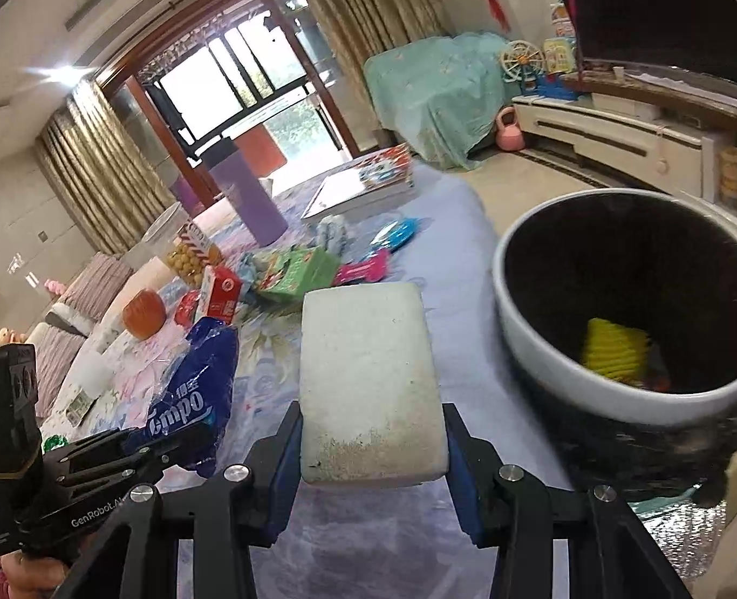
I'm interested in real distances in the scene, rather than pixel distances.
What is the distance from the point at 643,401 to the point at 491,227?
23.1cm

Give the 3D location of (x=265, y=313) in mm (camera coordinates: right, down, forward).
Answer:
(-104, 13, 323)

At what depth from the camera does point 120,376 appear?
43.5 cm

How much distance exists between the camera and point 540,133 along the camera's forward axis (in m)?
1.302

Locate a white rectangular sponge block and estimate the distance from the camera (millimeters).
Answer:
[369, 381], 102 millimeters

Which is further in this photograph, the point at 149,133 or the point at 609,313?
the point at 149,133

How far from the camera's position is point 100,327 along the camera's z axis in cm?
151.0

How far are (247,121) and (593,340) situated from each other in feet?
12.573

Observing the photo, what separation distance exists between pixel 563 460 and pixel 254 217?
490mm

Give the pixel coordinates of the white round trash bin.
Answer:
[525,343]

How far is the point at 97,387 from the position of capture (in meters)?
0.440

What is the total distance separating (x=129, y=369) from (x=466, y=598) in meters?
0.552

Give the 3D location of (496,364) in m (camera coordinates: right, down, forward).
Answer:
(0.070, 0.035, 0.170)

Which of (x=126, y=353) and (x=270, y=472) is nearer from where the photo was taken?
(x=270, y=472)

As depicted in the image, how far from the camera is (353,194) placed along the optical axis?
0.412 meters

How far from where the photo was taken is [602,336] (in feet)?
0.788

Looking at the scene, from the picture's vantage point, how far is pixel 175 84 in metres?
2.561

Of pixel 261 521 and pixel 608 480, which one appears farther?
pixel 608 480

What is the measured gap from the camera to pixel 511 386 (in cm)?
15.7
